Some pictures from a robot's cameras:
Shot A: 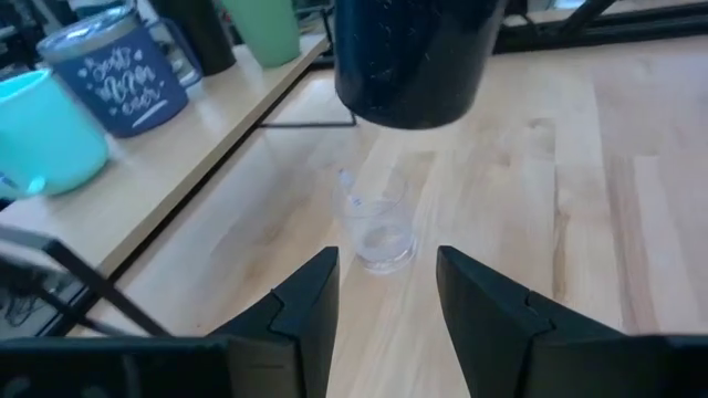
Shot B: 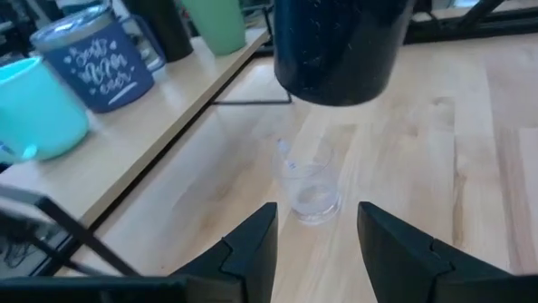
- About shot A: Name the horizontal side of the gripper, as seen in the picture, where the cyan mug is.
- Left
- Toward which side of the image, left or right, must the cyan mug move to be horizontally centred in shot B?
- Right
